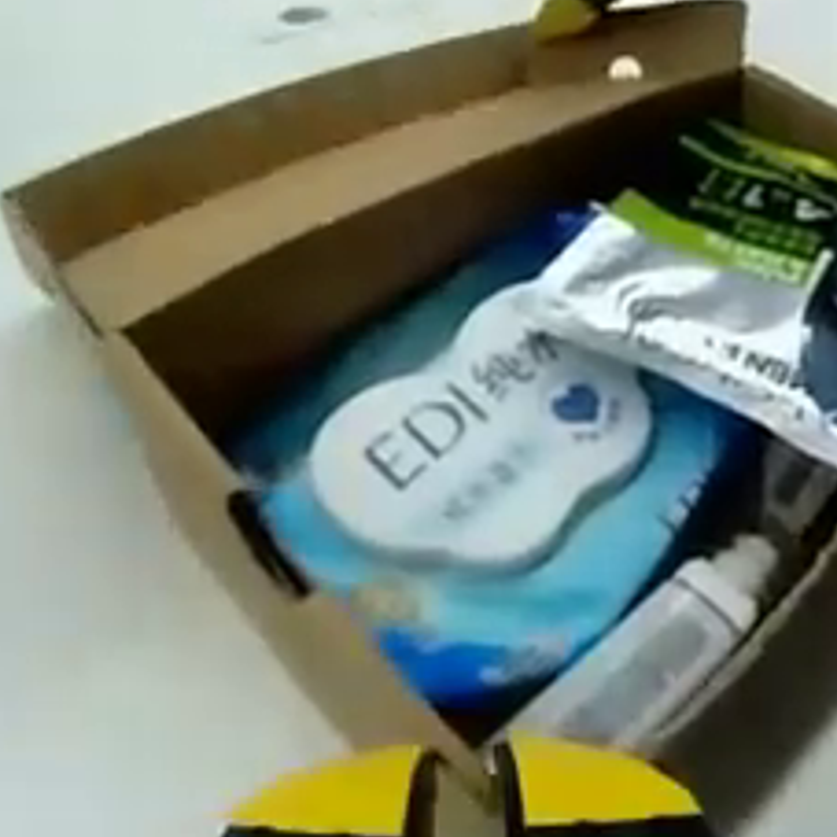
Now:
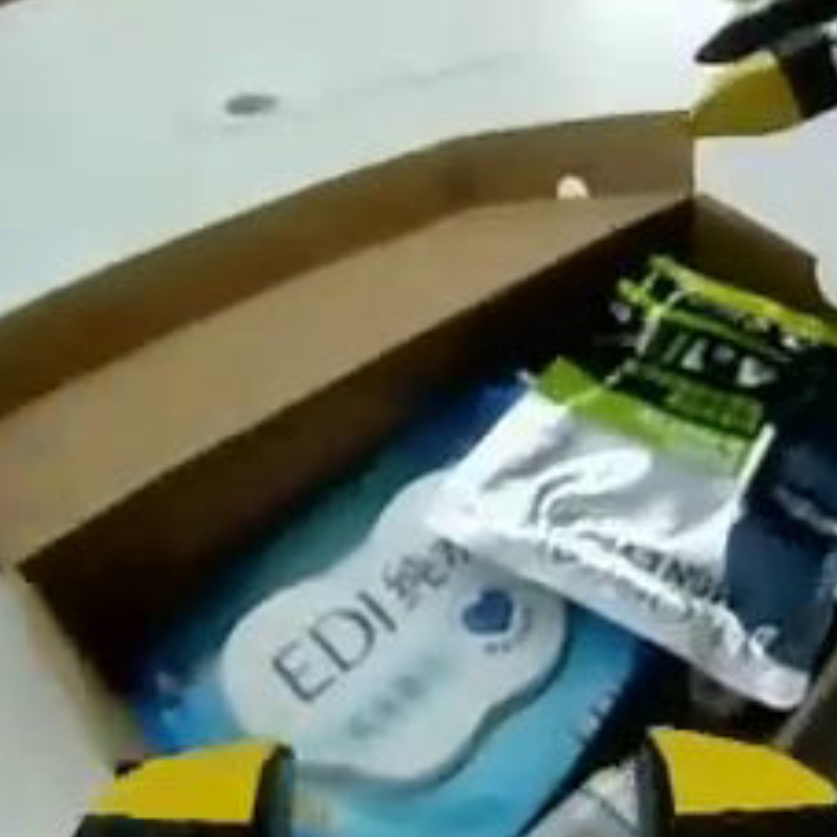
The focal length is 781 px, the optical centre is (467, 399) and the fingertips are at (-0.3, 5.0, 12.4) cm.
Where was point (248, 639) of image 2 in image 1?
[340, 431]
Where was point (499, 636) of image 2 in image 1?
[588, 424]
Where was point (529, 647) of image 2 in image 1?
[617, 435]
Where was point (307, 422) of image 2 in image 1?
[396, 233]
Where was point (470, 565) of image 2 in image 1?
[557, 361]
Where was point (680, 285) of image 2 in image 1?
[734, 141]
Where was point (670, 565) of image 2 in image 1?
[749, 355]
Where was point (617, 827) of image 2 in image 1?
[715, 618]
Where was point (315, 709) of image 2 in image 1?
[408, 495]
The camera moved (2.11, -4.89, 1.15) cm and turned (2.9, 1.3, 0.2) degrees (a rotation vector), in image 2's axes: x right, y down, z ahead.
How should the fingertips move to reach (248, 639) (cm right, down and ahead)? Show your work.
Same point in image 1: (340, 431)
Lens distortion: too large to triangulate
Estimated depth ~ 21.6 cm
Right of the camera ~ -6.4 cm
Down from the camera ~ 7.1 cm
From the fingertips = (right, down, depth) - fingertips = (-6.4, 7.1, 21.6) - (-0.3, 5.0, 12.4) = (-6.1, 2.1, 9.2) cm
Between the fingers? no
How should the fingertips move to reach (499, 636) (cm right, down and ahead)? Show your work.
Same point in image 1: (588, 424)
Lens distortion: small
Corrected for the turn = (588, 424) rotated by (-2.9, -1.3, -0.2) degrees = (570, 463)
Disparity in y = 463 - 636 = -173 px
Pixels from centre = 463 - 399 = 64 px
Depth = (focal length * move down - pixels from centre * move ahead) / disparity = (781 * (-4.89) - 64 * 1.15) / (-173) = (-3819.09 - 73.6) / (-173) = -3892.69 / (-173) = 22.5 cm
Right of the camera ~ 1.0 cm
Down from the camera ~ 7.0 cm
From the fingertips = (right, down, depth) - fingertips = (1.0, 7.0, 22.5) - (-0.3, 5.0, 12.4) = (1.3, 2.0, 10.1) cm
Between the fingers? no
